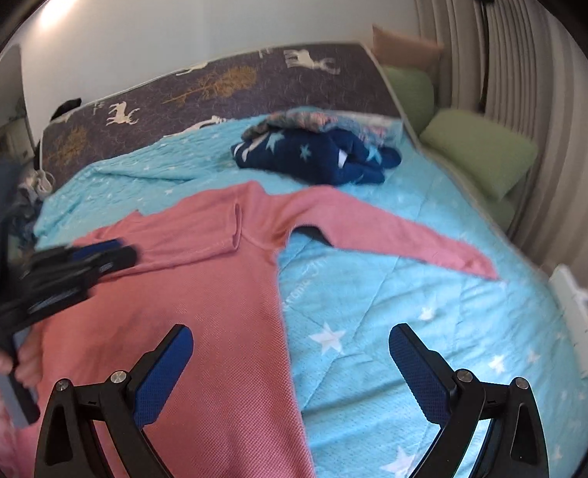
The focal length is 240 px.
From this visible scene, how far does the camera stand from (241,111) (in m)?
0.838

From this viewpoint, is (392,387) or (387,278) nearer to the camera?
(392,387)

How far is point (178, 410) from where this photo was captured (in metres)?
0.121

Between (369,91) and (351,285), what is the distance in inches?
38.46

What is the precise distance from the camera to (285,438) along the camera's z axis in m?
0.108

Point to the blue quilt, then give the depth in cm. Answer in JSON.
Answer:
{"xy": [406, 295], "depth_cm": 21.4}

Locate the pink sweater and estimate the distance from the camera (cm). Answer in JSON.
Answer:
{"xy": [197, 287], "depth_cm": 21.7}

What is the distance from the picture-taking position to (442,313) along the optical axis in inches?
7.77

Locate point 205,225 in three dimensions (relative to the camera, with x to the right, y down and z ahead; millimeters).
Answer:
(-118, -19, 305)

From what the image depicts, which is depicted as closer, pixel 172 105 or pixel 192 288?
pixel 192 288

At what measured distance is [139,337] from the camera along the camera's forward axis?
172 millimetres

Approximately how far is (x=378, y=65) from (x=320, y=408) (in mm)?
1291

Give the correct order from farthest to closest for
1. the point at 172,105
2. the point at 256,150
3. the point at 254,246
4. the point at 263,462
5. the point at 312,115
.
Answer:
the point at 172,105 → the point at 256,150 → the point at 312,115 → the point at 254,246 → the point at 263,462

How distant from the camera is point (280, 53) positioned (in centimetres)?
90.9

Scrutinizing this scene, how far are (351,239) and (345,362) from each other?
0.499 feet

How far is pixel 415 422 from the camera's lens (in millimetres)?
115

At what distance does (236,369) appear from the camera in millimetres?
150

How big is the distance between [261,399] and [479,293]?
280 millimetres

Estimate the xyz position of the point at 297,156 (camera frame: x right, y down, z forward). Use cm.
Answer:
(0.7, -13.8, 38.2)
